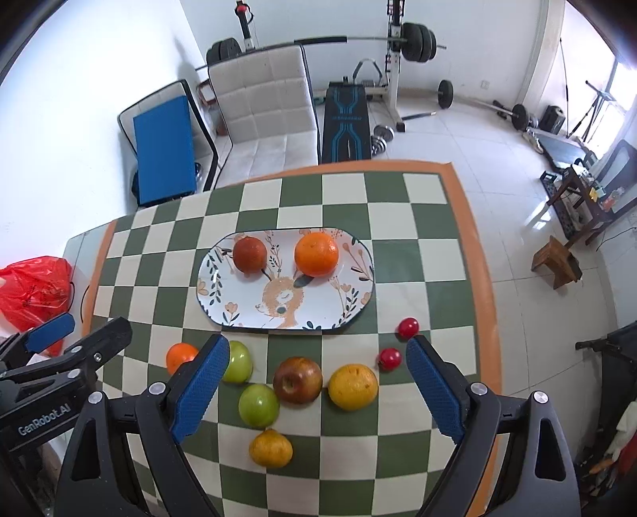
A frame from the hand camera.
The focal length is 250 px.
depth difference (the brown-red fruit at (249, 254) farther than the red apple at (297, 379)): 7cm.
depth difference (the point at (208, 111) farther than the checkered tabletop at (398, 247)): 118cm.
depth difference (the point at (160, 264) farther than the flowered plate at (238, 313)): 7cm.
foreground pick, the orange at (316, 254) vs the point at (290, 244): The orange at (316, 254).
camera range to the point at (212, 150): 101cm.
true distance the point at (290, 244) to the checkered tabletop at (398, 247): 18cm.
